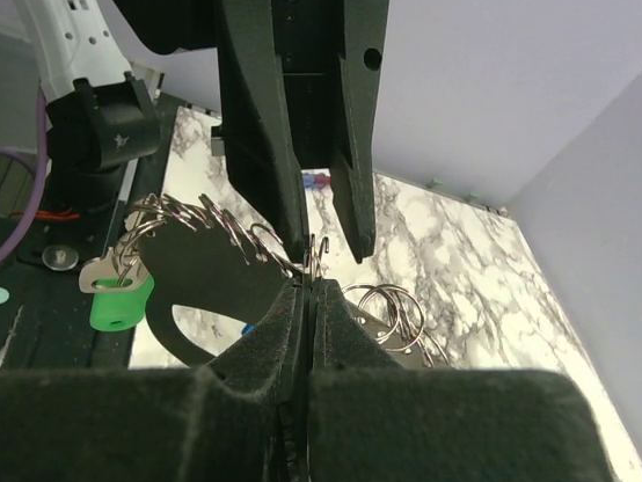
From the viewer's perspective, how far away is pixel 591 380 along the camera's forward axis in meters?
0.713

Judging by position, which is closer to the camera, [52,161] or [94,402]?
[94,402]

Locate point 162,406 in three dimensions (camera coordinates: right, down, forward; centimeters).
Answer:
(-1.1, 1.2, 3.2)

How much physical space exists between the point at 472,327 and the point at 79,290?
1.672 ft

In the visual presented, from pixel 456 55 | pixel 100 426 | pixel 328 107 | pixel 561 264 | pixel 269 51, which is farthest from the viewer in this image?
pixel 561 264

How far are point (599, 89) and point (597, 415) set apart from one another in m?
0.560

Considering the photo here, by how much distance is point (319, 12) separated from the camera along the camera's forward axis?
186 millimetres

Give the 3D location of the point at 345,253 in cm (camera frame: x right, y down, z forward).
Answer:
(3.5, 1.7, 63.7)

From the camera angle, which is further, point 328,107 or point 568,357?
point 568,357

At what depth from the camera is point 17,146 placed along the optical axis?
497mm

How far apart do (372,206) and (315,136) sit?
0.059 metres

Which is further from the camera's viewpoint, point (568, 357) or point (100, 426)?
point (568, 357)

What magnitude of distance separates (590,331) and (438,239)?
31.2 cm

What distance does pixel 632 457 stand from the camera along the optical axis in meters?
0.641

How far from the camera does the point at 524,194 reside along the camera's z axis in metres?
0.961

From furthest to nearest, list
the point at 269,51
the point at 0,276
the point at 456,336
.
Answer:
the point at 456,336 → the point at 0,276 → the point at 269,51

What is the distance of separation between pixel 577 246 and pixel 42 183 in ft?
2.752

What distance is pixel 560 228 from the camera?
0.865 metres

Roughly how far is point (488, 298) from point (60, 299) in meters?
0.594

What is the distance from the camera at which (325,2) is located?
184 mm

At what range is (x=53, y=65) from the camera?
37.8 cm

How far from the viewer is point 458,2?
65.7cm

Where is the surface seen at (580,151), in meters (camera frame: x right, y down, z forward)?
(0.504, -0.175, 0.858)
